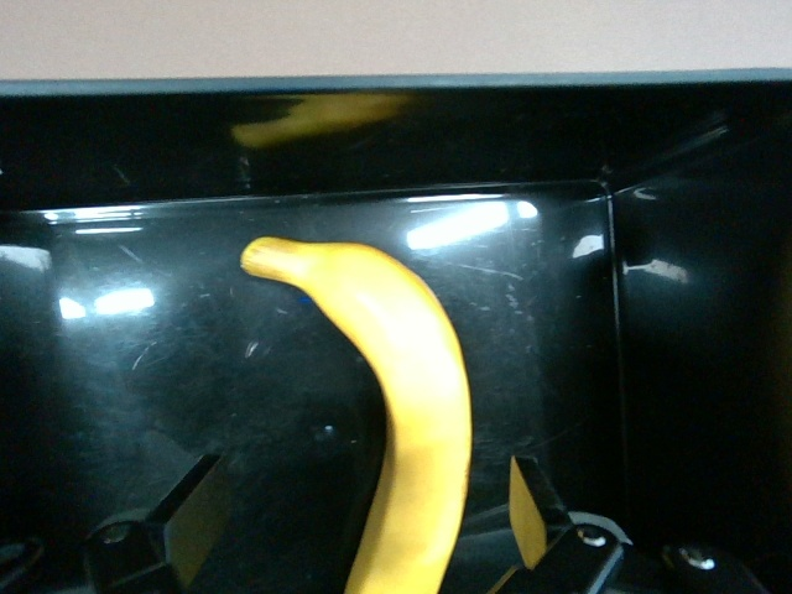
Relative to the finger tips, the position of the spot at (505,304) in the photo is higher.
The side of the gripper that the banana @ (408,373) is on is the right.
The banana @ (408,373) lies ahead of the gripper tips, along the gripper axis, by 2 cm.
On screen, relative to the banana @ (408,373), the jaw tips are lower.
